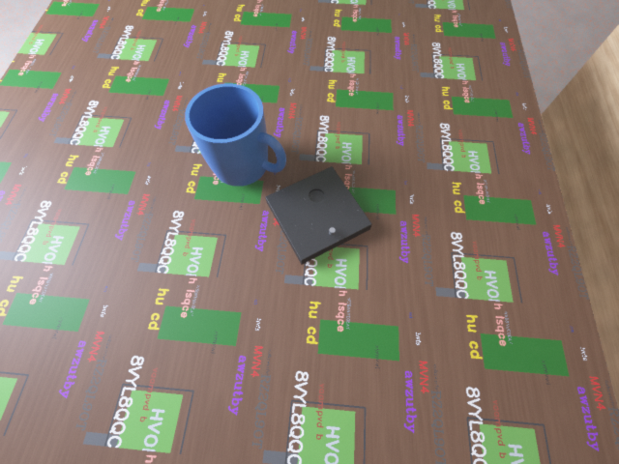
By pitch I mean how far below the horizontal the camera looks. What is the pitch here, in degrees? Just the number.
66
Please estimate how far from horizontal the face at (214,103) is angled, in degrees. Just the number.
89
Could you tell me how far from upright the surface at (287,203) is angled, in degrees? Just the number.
90
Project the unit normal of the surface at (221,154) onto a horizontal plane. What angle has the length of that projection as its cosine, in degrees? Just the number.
1
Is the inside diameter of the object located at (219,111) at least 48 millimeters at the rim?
yes
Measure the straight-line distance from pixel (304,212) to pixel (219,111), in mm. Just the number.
149
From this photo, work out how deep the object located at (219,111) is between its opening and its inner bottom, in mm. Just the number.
81
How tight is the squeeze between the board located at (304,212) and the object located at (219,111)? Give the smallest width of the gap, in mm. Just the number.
19
